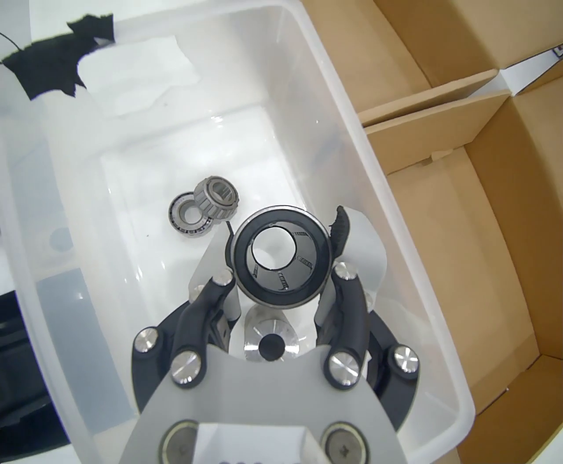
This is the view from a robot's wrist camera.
Prompt: Please compare the black bearing sleeve near (303, 268) and the spot at pixel (464, 121) and say which is nearer to the camera.
Response: The black bearing sleeve near (303, 268)

Prompt: Nearer to camera: the spot at pixel (372, 175), or the spot at pixel (76, 366)?
Response: The spot at pixel (372, 175)

Prompt: Is the spot at pixel (274, 44) at less than 72 millimeters from the camera?
Response: No

Prompt: How far does the spot at pixel (45, 254) lie from the point of view of this shot? Answer in millimetres.
Response: 175 millimeters

Prompt: farther from camera: the spot at pixel (480, 320) or the spot at pixel (274, 329)?
Response: The spot at pixel (480, 320)

